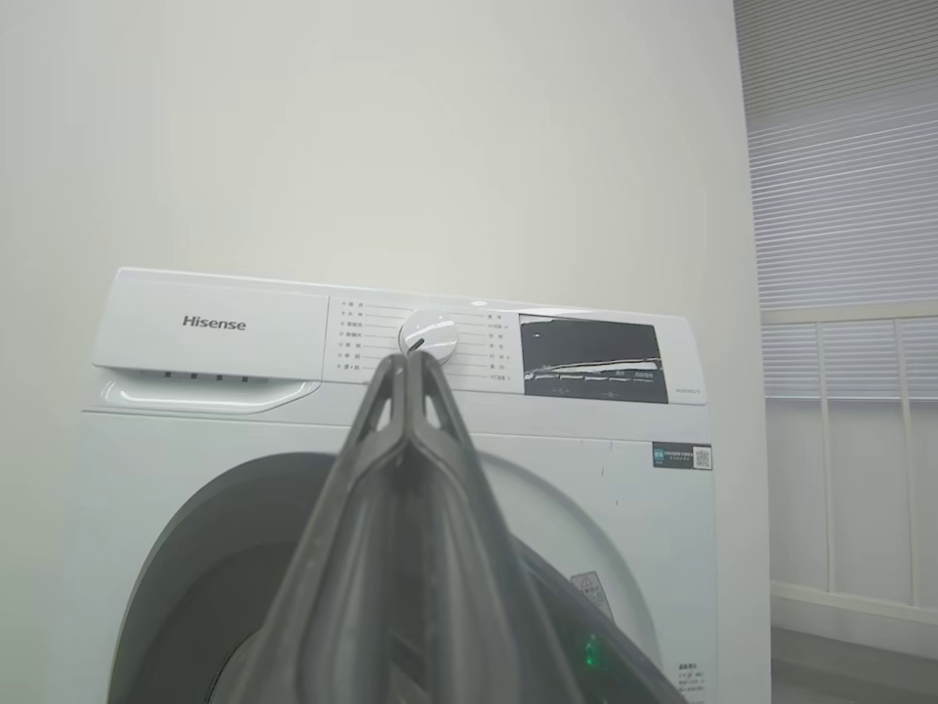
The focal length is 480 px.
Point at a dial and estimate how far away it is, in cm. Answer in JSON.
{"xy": [428, 333], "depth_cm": 46.4}
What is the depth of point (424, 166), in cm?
111.3
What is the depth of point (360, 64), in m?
1.077
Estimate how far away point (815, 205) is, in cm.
129.3
